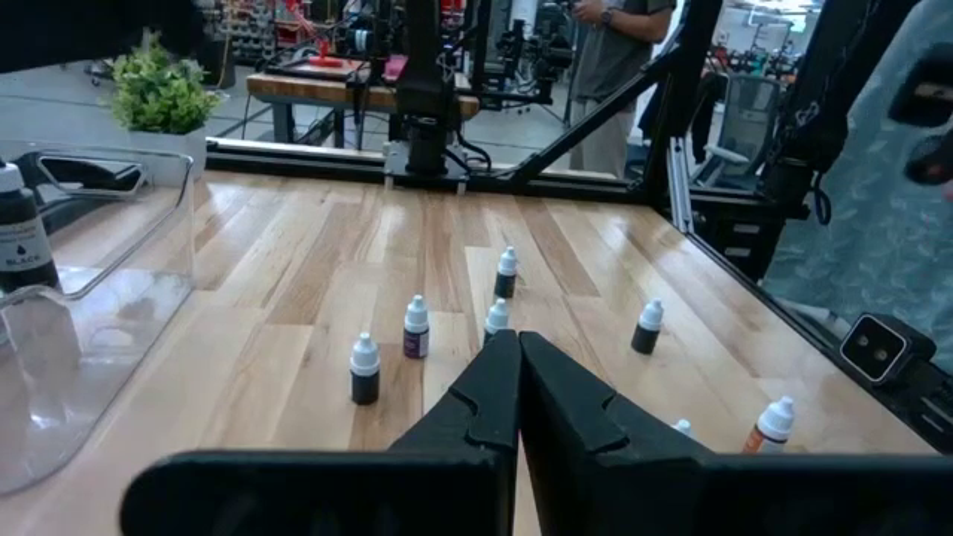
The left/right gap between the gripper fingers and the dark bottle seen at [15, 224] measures 13.8 in to the left.
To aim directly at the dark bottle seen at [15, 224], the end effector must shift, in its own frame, down.
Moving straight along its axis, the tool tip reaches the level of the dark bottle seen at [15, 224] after 9.5 in.
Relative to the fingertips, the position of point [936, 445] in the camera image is lower.
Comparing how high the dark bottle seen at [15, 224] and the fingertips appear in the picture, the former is higher.
